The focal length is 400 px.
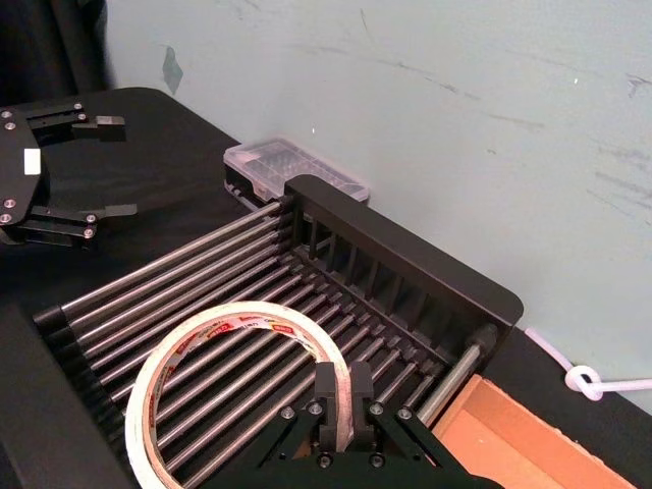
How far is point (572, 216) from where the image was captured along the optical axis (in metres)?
0.296

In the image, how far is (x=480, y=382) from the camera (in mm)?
279

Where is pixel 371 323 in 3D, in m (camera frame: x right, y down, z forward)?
(0.036, 0.061, 0.337)

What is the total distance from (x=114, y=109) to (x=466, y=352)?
638 mm

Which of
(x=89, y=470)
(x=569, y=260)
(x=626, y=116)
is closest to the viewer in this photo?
(x=89, y=470)

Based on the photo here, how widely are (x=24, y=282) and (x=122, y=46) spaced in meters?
0.594

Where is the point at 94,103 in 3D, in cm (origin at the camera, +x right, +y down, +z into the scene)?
(-37.9, -23.8, 64.2)

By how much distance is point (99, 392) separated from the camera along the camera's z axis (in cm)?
26.3

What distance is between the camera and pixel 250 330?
31.8 cm

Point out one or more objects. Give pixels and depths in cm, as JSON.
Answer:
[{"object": "black box", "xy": [406, 255], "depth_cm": 29.2}, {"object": "white tape", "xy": [233, 310], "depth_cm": 18.9}]

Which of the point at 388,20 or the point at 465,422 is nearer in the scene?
the point at 465,422

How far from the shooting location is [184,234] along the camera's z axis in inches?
16.42

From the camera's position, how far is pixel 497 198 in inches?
13.09

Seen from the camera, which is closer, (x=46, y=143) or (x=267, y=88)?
(x=46, y=143)

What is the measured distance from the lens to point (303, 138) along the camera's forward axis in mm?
483

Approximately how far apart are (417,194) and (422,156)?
1.55 inches

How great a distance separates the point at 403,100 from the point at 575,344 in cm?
25.9

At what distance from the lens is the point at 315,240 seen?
1.196 ft
